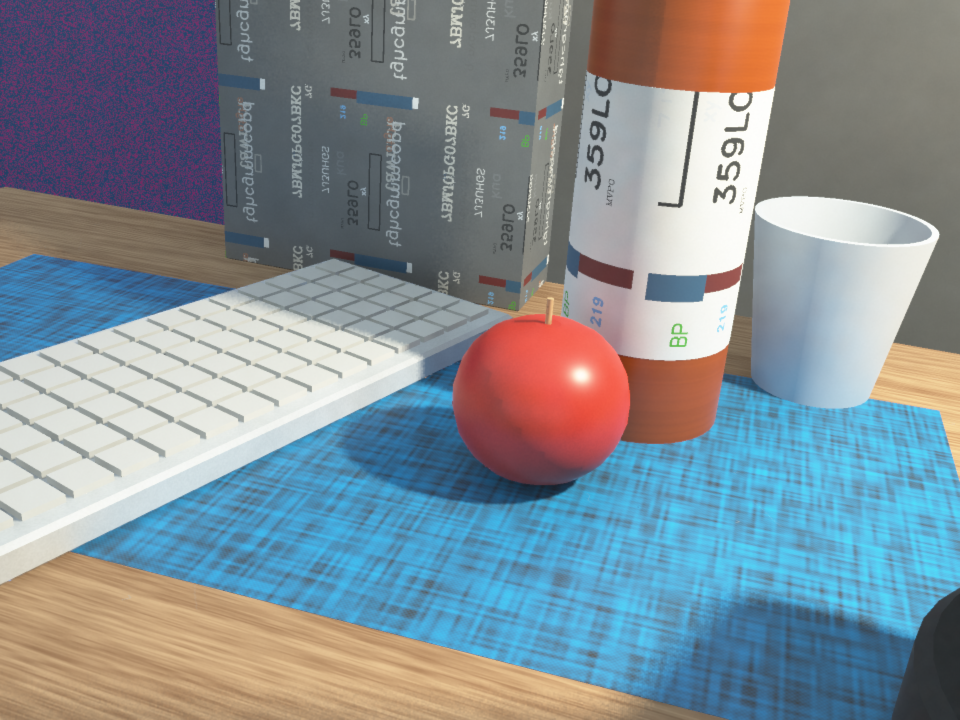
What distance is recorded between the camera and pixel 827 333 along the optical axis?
1.501 feet

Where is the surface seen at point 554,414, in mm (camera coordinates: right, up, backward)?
(27, -20, -360)

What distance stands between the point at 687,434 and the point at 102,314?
310 millimetres

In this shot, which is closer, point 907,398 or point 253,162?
point 907,398

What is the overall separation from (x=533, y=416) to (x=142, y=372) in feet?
0.593

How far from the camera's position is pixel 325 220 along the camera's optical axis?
590 millimetres

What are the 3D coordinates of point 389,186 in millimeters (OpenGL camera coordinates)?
(-52, 99, -568)

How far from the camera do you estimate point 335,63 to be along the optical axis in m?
0.551

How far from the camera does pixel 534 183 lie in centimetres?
55.0

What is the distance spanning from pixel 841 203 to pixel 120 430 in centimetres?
36.0

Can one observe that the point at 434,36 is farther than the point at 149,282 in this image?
No

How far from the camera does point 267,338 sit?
470mm

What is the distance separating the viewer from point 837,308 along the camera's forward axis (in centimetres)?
45.0

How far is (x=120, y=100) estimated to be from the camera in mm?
2613

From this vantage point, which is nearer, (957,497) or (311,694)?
(311,694)

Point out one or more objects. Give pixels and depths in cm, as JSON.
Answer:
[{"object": "keyboard", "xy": [204, 395], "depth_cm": 41.2}]

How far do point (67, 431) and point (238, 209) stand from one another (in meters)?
0.259

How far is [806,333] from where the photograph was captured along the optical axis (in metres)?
0.462
